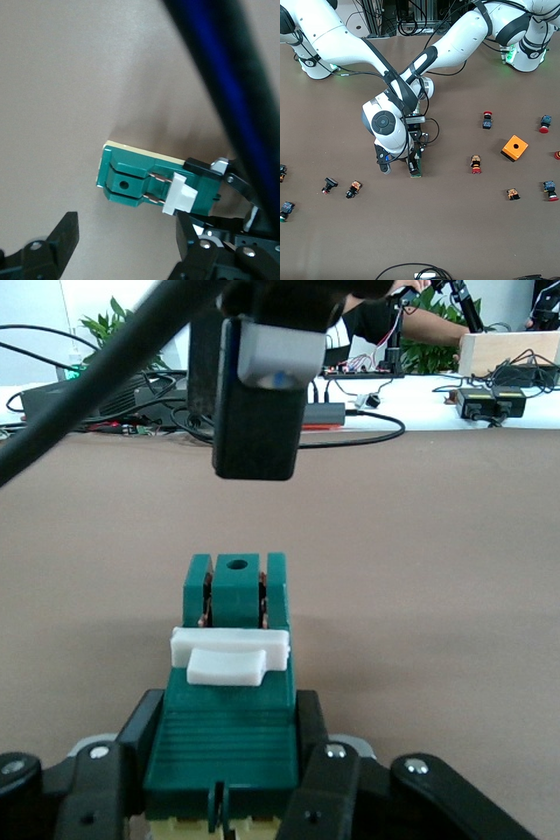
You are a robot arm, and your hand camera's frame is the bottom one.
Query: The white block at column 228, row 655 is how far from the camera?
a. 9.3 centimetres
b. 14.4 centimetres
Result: b
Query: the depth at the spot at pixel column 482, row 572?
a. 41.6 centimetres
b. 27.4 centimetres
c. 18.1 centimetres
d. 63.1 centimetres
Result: b
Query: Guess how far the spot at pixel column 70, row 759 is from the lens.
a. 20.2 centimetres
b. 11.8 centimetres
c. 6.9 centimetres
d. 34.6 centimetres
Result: b
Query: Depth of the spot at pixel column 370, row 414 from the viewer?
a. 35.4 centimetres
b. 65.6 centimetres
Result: b
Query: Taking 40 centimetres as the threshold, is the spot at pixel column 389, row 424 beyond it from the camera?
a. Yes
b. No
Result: a
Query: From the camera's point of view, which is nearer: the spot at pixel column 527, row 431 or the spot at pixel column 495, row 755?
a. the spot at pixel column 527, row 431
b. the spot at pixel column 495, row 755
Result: b
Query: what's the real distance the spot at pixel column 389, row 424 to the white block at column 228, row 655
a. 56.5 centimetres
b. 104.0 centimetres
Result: a
